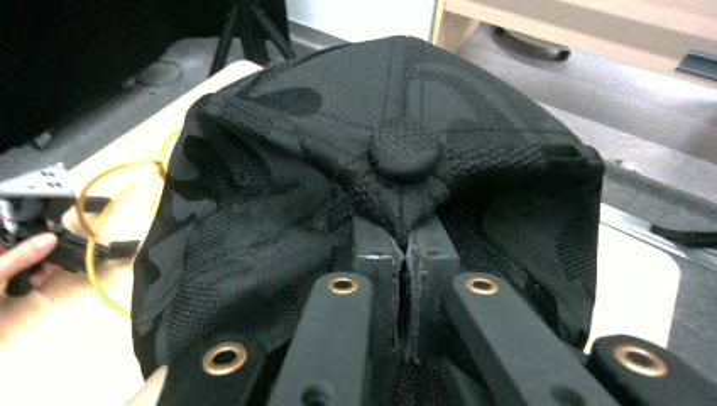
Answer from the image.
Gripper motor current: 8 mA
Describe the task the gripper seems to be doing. The gripper seems to be grasping a black camouflage cap, perhaps to pick it up or move it.
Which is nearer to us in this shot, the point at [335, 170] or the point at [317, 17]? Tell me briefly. the point at [335, 170]
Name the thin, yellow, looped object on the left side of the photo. It looks like a yellow cable or cord.
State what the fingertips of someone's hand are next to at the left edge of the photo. The fingertips are next to a black and silver device on the left.
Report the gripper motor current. The gripper motor current is 8 mA.
